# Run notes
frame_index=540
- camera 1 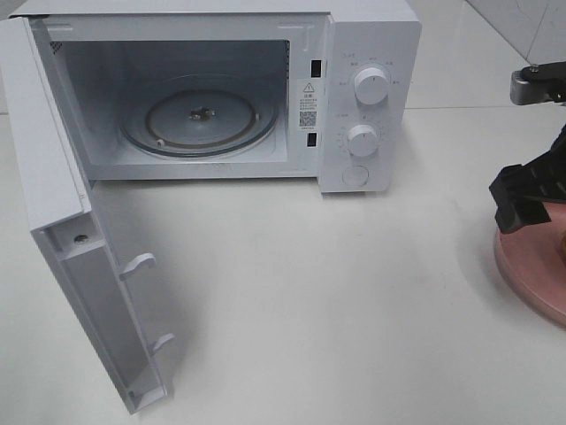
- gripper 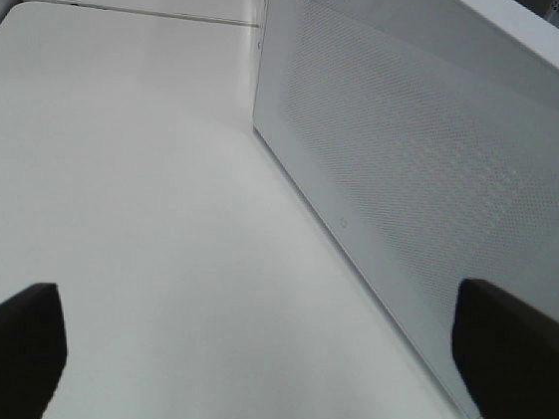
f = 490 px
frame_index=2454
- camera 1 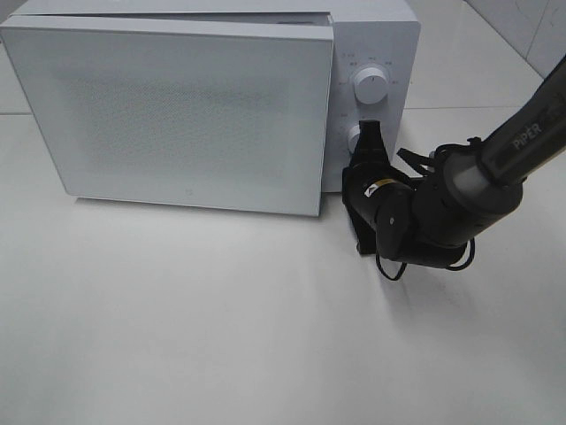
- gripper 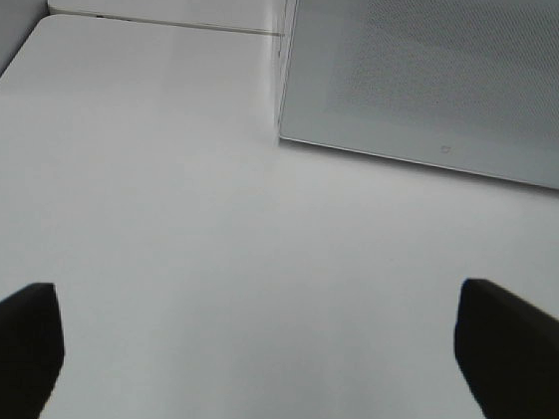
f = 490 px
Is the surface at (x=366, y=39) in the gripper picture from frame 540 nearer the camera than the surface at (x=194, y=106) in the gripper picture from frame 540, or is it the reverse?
The surface at (x=366, y=39) in the gripper picture from frame 540
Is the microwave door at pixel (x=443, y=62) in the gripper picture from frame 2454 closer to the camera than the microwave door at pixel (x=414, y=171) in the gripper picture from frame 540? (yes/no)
No
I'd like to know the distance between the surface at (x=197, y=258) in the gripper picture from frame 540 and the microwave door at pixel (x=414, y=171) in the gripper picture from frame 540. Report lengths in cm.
Approximately 19.4 cm
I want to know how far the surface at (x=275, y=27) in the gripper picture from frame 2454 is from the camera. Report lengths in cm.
Approximately 69.2 cm
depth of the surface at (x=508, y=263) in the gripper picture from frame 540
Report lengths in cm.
Approximately 28.4 cm
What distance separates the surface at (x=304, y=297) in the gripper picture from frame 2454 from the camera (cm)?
Approximately 41.3 cm
